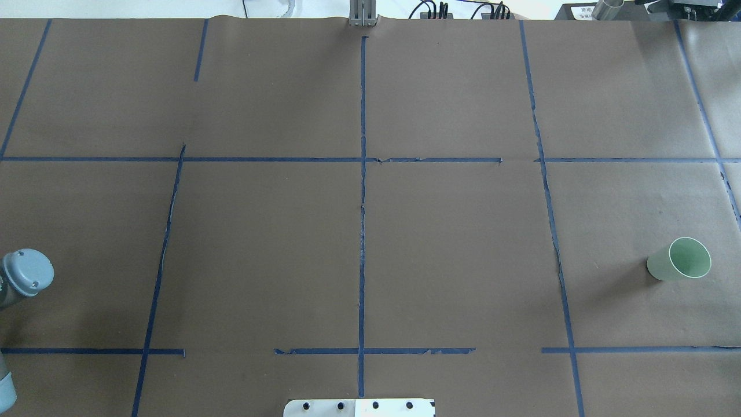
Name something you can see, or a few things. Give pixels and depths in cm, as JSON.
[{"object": "small metal cup", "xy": [604, 10], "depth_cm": 107.7}, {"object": "aluminium frame post", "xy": [362, 13], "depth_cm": 99.2}]
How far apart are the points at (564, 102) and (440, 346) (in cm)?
63.6
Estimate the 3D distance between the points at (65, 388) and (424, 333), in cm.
66.4
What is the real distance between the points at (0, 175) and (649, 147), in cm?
143.5
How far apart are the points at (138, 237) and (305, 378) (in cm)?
44.9
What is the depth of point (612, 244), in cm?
83.1
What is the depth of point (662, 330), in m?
0.773
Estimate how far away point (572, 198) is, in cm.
86.6
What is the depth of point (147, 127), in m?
0.927
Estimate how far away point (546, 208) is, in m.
0.859
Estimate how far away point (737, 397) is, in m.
0.734
